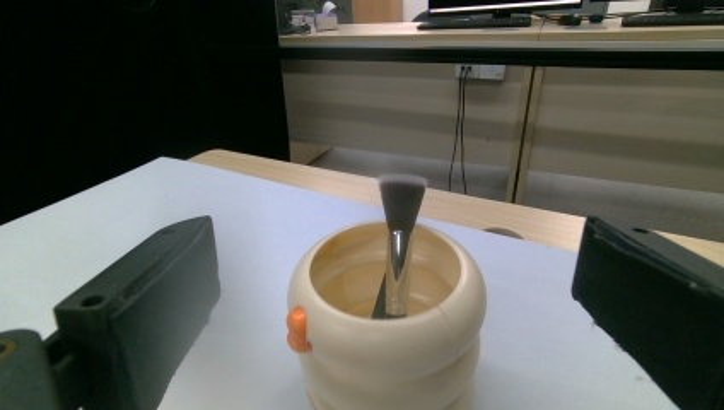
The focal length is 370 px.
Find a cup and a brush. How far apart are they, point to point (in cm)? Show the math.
Cup: at (395, 363), depth: about 15.6 cm
Brush: at (403, 187), depth: about 20.0 cm
Offset in the image plane: about 7.7 cm
Depth offset = 20.0 - 15.6 = 4.4 cm
Distance = sqrt(offset in the image plane^2 + depth offset^2) = sqrt(7.7^2 + 4.4^2) = 8.9 cm
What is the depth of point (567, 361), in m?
0.244
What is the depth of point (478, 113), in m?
1.408
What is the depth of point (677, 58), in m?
0.797
